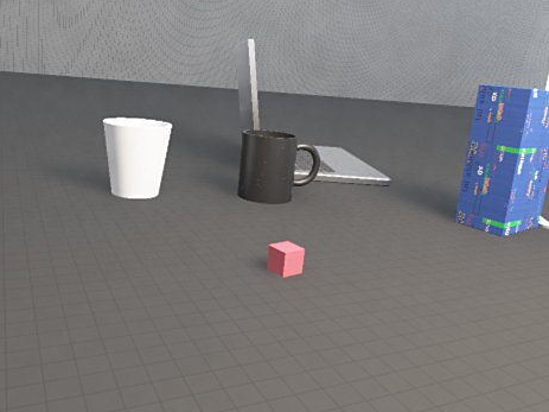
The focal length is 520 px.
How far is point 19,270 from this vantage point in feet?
1.240

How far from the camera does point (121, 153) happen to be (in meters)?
0.577

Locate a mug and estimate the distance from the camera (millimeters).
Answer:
(272,166), 621 millimeters

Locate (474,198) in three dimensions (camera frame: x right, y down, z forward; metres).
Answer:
(0.236, -0.009, 0.615)

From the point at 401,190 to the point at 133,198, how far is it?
0.405 meters

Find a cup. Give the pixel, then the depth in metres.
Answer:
(135, 156), 0.577 metres

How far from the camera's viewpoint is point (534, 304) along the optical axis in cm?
41.5

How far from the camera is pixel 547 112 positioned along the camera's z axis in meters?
0.591

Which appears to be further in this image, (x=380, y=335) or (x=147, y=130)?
(x=147, y=130)

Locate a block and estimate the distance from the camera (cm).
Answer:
(285, 259), 41.2 cm

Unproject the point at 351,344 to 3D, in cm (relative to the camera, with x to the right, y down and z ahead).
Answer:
(4.7, 8.5, 32.3)

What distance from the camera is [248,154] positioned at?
2.059 feet

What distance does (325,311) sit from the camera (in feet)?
1.195

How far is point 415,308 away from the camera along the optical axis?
385 millimetres

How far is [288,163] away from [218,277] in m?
0.259

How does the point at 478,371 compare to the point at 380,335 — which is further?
the point at 380,335

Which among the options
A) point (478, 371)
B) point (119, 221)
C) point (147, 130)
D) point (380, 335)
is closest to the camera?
point (478, 371)

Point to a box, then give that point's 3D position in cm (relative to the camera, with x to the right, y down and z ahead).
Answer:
(509, 158), at (26.1, -5.3, 57.9)

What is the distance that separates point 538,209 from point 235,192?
377 millimetres

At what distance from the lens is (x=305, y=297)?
38.3cm

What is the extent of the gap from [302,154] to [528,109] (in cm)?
44.8
